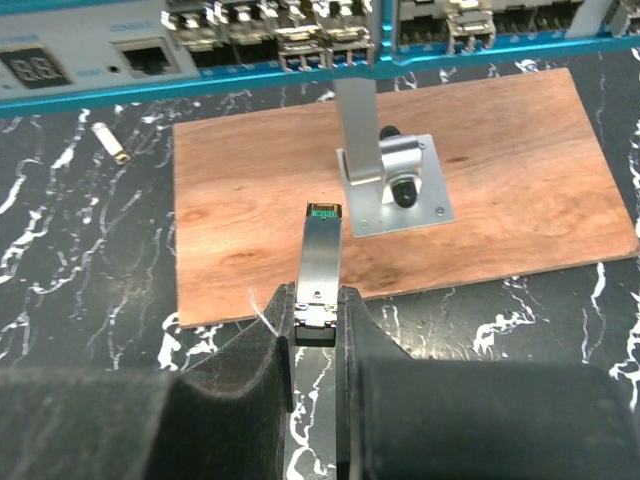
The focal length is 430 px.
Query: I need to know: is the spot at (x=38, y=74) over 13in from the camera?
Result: no
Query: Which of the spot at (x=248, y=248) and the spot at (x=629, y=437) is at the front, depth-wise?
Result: the spot at (x=629, y=437)
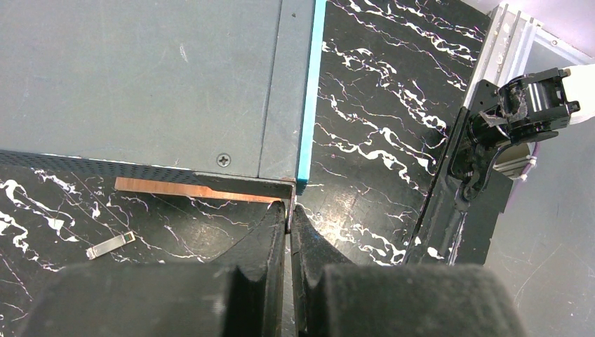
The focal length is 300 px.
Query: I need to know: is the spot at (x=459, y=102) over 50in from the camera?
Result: no
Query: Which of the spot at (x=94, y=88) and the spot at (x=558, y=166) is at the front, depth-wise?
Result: the spot at (x=94, y=88)
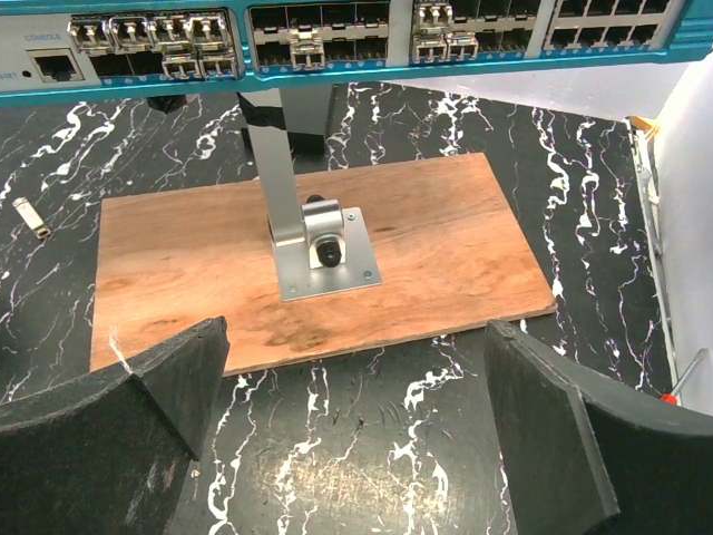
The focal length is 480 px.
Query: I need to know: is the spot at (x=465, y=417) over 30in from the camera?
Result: no
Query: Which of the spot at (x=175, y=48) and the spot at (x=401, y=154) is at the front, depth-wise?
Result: the spot at (x=175, y=48)
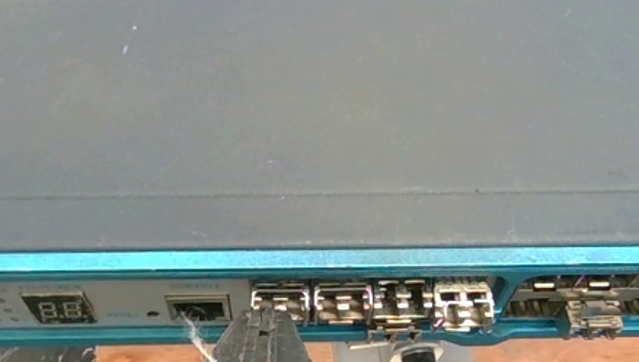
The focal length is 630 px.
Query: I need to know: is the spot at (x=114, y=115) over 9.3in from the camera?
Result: no
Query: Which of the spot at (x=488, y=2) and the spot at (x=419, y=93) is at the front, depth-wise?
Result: the spot at (x=419, y=93)
